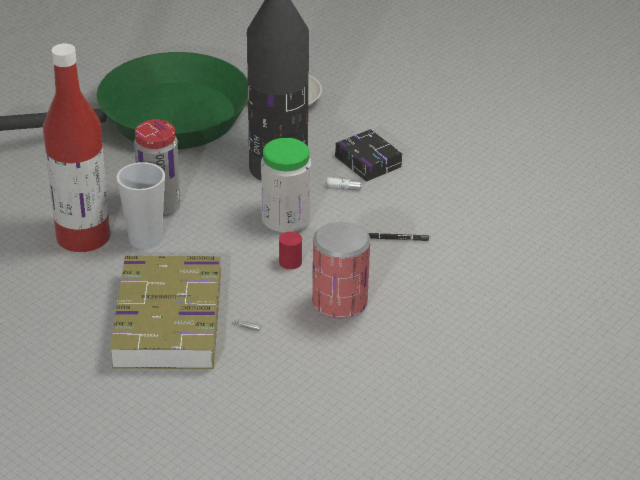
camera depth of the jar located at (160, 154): 2.0m
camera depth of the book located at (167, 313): 1.9m
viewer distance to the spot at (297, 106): 2.1m
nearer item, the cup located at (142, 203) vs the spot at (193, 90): the cup located at (142, 203)
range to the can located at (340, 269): 1.9m
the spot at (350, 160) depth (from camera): 2.2m
